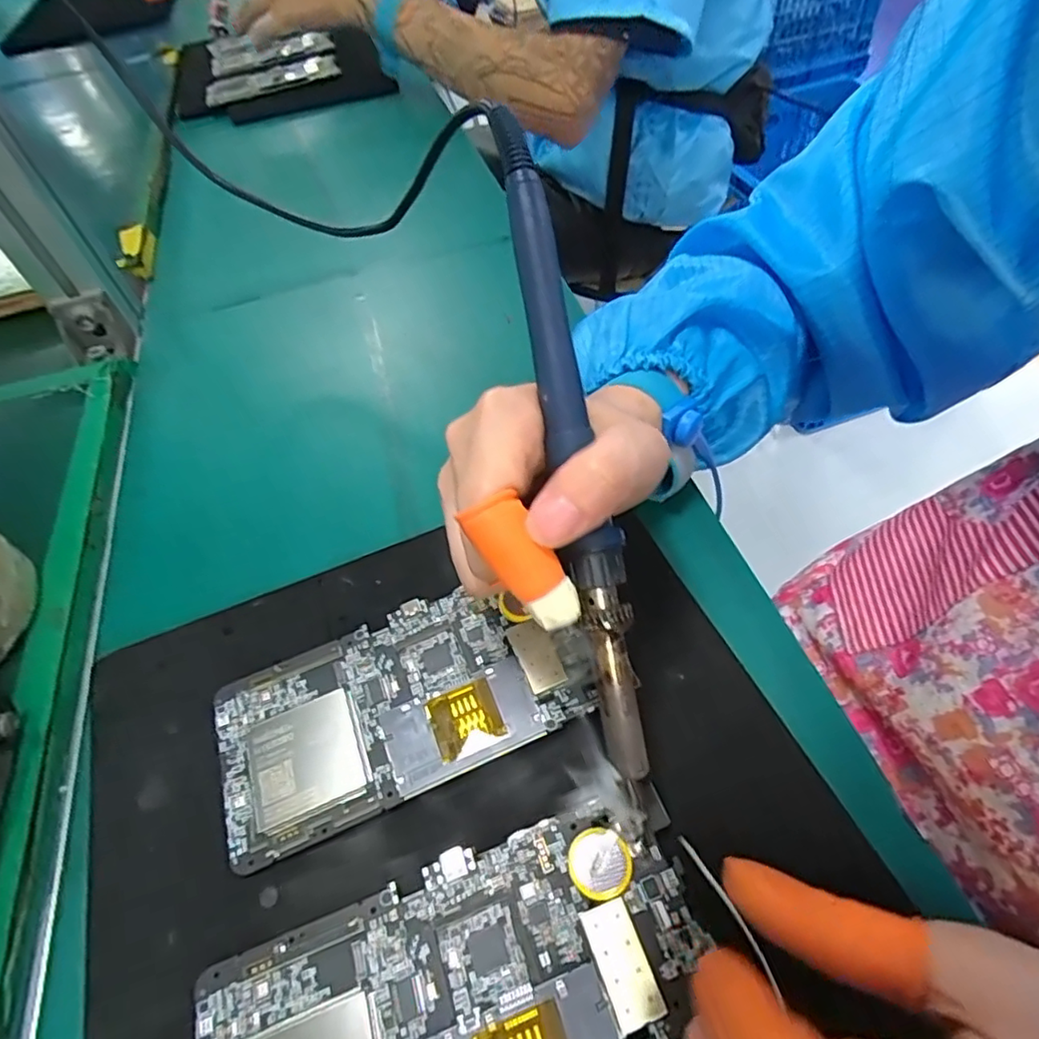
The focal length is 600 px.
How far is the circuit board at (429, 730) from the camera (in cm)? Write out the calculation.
Opposite edges: (223, 801), (582, 633)
Actual size across the view ~ 15.4 cm
Size in the image = sqrt((582 - 223)**2 + (801 - 633)**2) = 396 px
Depth = focal length * actual size / size in the image = 600 * 15.4 / 396 = 23.3 cm
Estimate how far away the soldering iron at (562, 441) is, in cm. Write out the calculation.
Opposite edges: (520, 129), (642, 833)
Actual size across the view ~ 23.7 cm
Size in the image = sqrt((642 - 520)**2 + (833 - 129)**2) = 714 px
Depth = focal length * actual size / size in the image = 600 * 23.7 / 714 = 19.9 cm
